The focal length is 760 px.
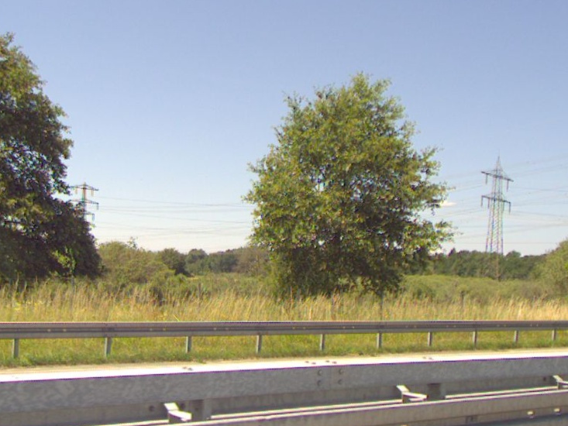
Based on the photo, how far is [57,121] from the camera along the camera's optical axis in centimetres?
3671

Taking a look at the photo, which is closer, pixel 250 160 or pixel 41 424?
pixel 41 424

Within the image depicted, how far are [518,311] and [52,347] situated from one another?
1972 centimetres

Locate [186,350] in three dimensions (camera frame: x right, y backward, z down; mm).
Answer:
(-2018, -15532, 2714)

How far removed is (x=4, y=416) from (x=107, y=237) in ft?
241

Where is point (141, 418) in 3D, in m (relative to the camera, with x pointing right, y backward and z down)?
(-0.81, -4.22, 1.12)

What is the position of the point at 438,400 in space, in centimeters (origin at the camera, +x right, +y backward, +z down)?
(95, -496, 114)

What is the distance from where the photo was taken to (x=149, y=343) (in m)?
16.4

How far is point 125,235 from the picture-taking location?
69.0 metres

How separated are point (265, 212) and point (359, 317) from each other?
469 inches

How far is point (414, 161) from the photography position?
32728 mm

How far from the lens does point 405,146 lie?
112ft

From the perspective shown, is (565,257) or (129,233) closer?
(565,257)

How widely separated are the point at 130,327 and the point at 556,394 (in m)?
10.7

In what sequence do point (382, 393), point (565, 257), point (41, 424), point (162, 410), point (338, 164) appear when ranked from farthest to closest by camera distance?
point (565, 257) → point (338, 164) → point (382, 393) → point (162, 410) → point (41, 424)

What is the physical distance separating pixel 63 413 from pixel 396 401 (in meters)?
2.61

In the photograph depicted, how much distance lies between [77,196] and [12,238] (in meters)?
5.78

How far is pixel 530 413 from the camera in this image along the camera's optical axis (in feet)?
18.7

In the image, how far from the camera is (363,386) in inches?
219

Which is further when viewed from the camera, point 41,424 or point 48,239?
point 48,239

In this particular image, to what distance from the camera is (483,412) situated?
545 centimetres

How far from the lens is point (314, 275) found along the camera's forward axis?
31.5 m

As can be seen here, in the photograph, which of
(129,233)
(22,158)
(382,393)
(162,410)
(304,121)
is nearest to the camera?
(162,410)
